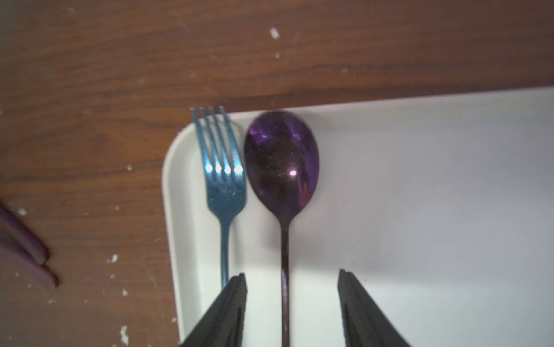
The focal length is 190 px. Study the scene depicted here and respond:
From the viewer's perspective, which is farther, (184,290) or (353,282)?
(184,290)

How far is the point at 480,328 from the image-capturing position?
10.6 cm

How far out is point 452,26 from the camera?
0.10m

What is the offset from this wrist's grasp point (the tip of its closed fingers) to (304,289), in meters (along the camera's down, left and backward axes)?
(0.015, -0.014, -0.023)

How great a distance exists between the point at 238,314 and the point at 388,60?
0.444 ft

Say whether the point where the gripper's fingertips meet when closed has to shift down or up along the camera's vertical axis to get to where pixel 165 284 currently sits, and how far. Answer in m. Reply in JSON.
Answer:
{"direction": "down", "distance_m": 0.022}

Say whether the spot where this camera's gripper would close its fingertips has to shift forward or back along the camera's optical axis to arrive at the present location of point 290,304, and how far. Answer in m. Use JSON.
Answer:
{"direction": "forward", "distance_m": 0.025}

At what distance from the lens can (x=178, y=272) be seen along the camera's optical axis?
11.9 cm

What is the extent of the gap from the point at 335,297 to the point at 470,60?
0.449 ft

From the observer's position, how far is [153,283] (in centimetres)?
13.8

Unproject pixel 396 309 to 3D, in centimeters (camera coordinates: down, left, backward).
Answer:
(7.2, -6.6, -11.2)

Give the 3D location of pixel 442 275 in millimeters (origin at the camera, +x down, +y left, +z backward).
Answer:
(51, -88, -106)

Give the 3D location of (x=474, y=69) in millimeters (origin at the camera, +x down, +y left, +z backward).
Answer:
(-48, -95, -95)

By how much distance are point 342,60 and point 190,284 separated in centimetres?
15.4

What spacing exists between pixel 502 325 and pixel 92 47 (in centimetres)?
28.7

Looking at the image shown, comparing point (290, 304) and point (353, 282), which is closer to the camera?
point (353, 282)

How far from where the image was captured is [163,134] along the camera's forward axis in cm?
12.4

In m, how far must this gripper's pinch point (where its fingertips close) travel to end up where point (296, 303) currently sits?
0.04

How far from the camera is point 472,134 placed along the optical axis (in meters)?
0.10

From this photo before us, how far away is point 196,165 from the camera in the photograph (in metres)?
0.12

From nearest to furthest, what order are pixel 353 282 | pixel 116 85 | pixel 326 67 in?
pixel 353 282
pixel 326 67
pixel 116 85

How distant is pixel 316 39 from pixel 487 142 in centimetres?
10.0

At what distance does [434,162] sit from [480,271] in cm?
6.1

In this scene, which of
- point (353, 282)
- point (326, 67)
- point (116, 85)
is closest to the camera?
point (353, 282)

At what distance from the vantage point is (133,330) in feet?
0.48

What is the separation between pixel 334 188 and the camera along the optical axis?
0.359 ft

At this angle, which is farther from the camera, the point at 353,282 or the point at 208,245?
the point at 208,245
